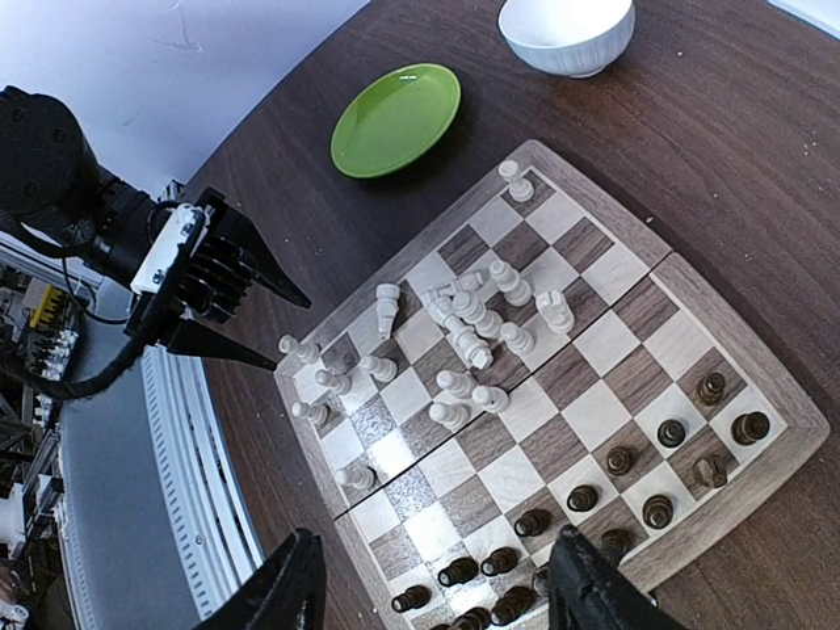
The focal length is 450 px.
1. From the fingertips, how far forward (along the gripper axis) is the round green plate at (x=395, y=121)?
40.7 cm
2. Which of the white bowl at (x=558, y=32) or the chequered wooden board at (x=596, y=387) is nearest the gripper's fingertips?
the chequered wooden board
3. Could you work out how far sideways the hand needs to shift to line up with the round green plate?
3.5 cm to the left
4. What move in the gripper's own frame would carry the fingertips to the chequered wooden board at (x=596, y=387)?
9.4 cm to the right, 4.8 cm down, 13.7 cm forward
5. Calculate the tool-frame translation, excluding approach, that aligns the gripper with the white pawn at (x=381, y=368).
3.3 cm to the left, 6.9 cm down
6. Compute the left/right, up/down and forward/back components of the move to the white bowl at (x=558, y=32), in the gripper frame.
11.6 cm to the right, 18.3 cm up, 34.7 cm forward
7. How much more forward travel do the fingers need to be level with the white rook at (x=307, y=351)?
23.5 cm
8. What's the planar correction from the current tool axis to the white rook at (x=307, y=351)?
9.5 cm to the left, 7.7 cm down
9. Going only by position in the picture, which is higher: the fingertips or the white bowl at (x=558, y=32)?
the white bowl at (x=558, y=32)
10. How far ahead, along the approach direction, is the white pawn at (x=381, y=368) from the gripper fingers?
19.7 cm
